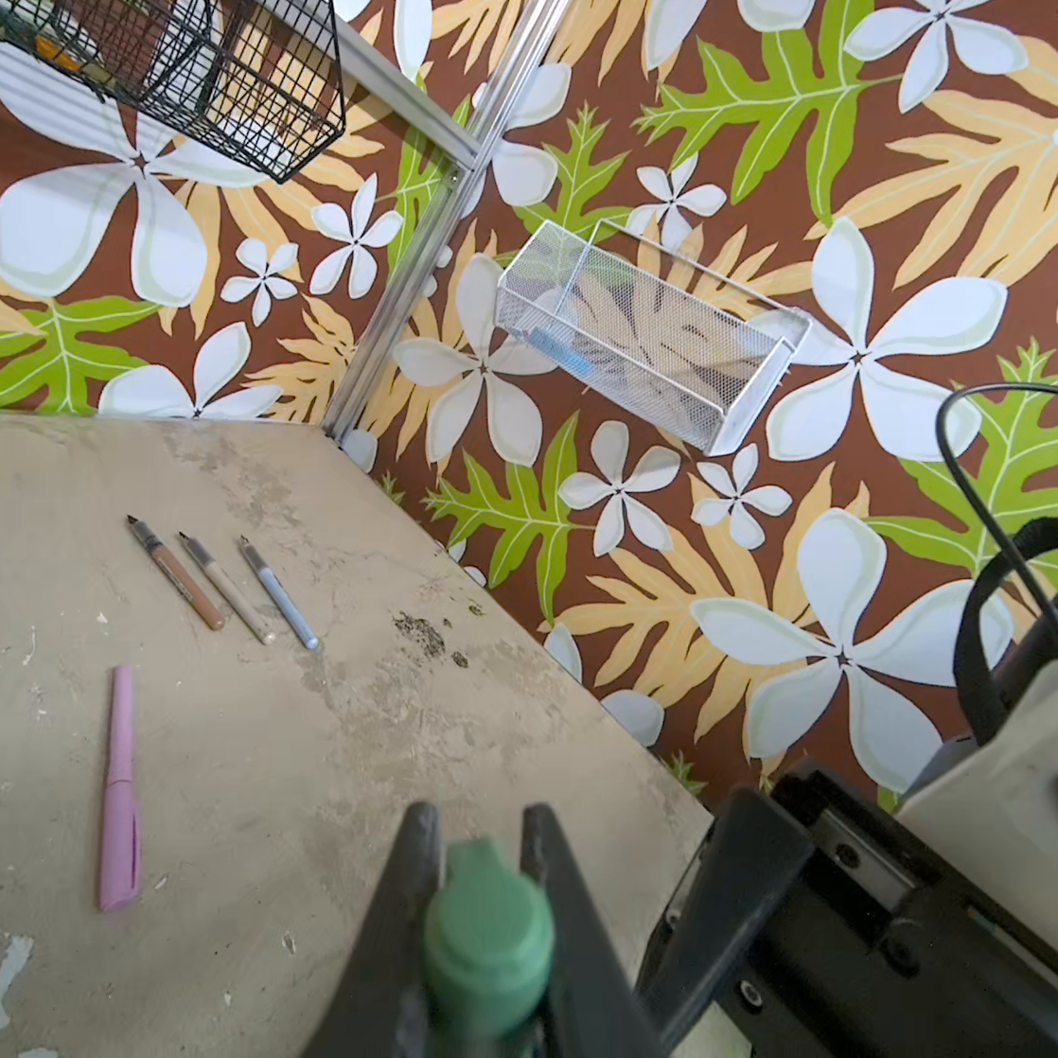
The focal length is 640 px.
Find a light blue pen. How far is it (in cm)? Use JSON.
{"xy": [256, 563], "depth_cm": 54.6}
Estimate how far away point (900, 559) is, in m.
0.60
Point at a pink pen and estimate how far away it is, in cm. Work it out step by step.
Position in the image: (117, 795)
Edge pixels: (119, 665), (119, 908)
Apparent size = 908 - 665 = 243 px
Actual size ≈ 13.3 cm
Distance = focal length * actual size / apparent size = 640 * 13.3 / 243 = 35.0 cm
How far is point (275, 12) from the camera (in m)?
0.52
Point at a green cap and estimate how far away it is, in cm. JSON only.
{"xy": [490, 937], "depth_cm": 5.9}
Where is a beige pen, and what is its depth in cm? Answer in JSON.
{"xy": [193, 547], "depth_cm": 51.7}
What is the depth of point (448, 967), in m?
0.06
